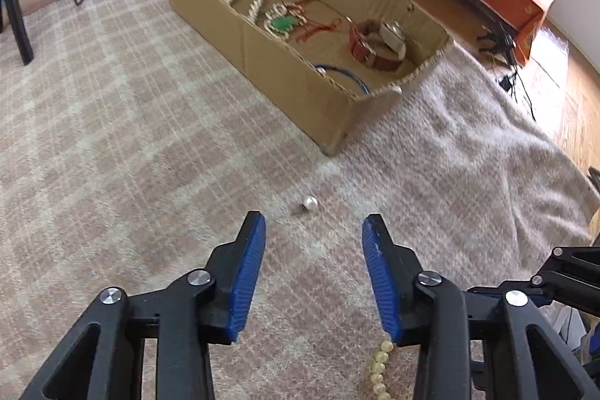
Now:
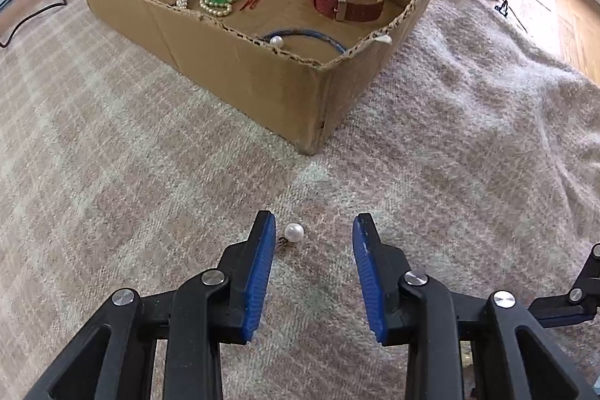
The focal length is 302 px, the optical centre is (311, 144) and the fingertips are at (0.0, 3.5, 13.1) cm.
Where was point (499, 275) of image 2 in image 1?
[450, 271]
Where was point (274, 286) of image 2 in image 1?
[290, 235]
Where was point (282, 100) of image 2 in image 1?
[325, 113]
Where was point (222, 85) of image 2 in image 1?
[281, 92]
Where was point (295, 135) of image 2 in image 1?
[324, 140]
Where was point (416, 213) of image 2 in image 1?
[394, 211]
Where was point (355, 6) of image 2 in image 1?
[382, 59]
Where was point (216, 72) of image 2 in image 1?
[280, 82]
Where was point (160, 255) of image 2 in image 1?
[210, 199]
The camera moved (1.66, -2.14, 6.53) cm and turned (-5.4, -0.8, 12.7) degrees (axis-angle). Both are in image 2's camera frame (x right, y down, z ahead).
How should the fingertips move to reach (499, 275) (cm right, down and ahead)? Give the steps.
Match in image 1: (450, 271)
Lens distortion: too large to triangulate
Depth ~ 12.8 cm
Right of the camera ~ 10.1 cm
Down from the camera ~ 7.0 cm
Offset = (right, down, depth) - fingertips = (10.1, 7.0, 12.8) - (0.0, 3.5, 13.1) = (10.1, 3.5, -0.3) cm
Is that point where the fingertips would close? no
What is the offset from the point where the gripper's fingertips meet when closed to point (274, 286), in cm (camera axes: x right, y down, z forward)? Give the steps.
Match in image 1: (290, 235)
Lens distortion: too large to triangulate
Depth ~ 12.1 cm
Right of the camera ~ -1.6 cm
Down from the camera ~ 6.2 cm
Offset = (right, down, depth) - fingertips = (-1.6, 6.2, 12.1) - (0.0, 3.5, 13.1) = (-1.6, 2.7, -1.0) cm
Is that point where the fingertips would close? no
